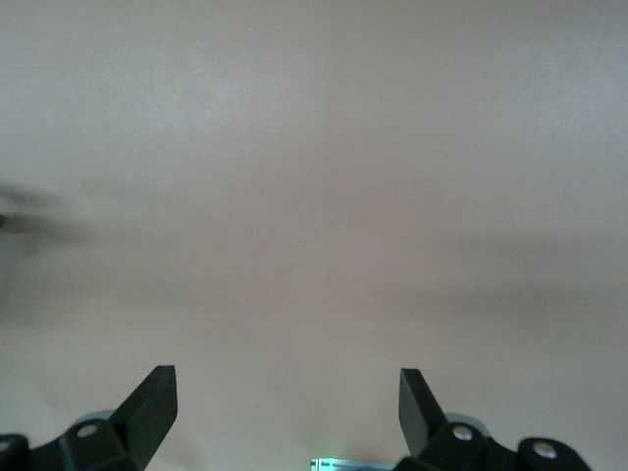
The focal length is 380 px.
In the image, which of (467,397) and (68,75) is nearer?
(68,75)

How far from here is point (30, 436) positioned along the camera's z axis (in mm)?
744

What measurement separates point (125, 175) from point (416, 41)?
47.7 centimetres

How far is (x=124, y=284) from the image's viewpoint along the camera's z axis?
0.644 meters

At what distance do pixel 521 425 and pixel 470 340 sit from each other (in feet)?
0.590

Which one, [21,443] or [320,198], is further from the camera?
[320,198]

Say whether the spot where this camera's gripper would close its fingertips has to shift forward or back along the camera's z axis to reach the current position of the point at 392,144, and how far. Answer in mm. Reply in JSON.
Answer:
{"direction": "forward", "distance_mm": 381}

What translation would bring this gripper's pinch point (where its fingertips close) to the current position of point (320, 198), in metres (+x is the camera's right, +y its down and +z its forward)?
(0.017, -0.118, 0.411)

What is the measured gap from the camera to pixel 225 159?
575mm

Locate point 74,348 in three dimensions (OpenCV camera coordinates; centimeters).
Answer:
(-44.2, 20.4, 68.6)

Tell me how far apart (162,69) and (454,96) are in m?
0.422

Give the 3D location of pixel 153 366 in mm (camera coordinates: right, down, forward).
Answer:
(-292, 232, 677)

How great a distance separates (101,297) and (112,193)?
0.613 feet

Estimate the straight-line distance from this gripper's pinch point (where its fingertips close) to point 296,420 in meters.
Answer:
0.575

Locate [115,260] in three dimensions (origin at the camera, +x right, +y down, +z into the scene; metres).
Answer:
(-0.339, 0.040, 0.635)

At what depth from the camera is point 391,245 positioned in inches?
22.87

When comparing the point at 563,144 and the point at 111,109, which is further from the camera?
the point at 111,109

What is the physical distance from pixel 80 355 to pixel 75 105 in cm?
43.8

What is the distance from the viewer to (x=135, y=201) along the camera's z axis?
607 millimetres

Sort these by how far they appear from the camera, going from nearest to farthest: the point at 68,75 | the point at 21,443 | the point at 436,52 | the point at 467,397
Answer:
the point at 21,443 < the point at 436,52 < the point at 68,75 < the point at 467,397

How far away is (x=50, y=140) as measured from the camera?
23.52 inches

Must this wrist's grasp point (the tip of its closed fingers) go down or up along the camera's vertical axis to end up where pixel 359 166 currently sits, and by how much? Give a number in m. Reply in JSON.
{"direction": "up", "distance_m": 0.163}

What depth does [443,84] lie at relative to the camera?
0.519 m

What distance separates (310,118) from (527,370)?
1.717 feet

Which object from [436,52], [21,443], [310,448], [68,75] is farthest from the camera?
[310,448]

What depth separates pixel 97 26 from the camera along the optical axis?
1.800 feet

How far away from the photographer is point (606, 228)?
54.2cm
